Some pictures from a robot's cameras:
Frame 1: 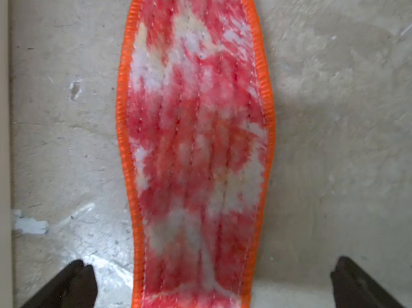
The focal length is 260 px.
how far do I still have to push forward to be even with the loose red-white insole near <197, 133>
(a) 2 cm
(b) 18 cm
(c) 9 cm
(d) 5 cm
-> d
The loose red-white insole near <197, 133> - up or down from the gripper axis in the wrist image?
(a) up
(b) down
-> a
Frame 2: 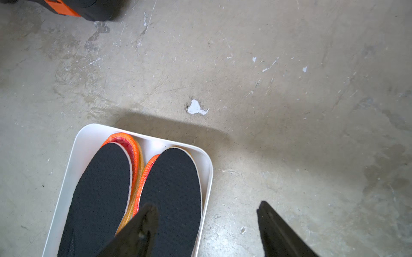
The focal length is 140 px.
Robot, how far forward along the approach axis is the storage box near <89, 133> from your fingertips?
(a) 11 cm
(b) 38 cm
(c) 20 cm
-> a
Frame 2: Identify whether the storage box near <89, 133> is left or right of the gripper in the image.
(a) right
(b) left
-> b
